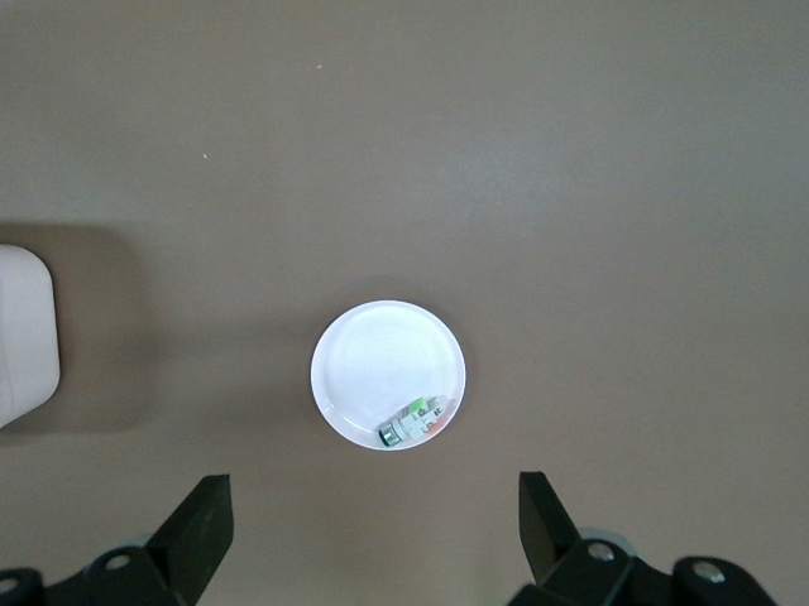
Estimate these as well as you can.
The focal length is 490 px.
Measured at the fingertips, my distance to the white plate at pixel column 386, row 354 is 43.0 cm.
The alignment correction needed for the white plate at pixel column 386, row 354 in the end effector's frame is 1.1 cm left and 5.0 cm down.
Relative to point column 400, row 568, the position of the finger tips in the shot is higher.
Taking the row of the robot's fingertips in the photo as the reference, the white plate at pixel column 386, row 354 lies above it.
